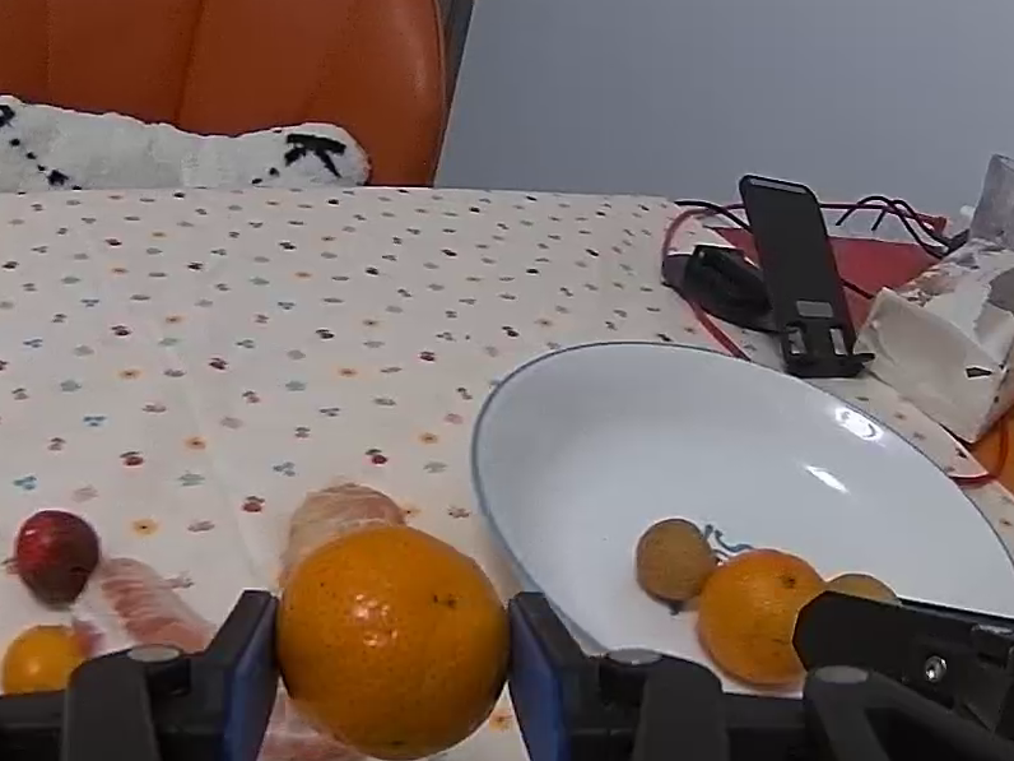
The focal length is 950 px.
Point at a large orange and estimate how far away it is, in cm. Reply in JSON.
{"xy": [390, 621], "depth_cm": 13.3}
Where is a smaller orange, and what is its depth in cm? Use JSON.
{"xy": [42, 655], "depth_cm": 21.9}
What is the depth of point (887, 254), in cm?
70.2
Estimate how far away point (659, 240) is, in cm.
60.0
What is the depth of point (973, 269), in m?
0.483
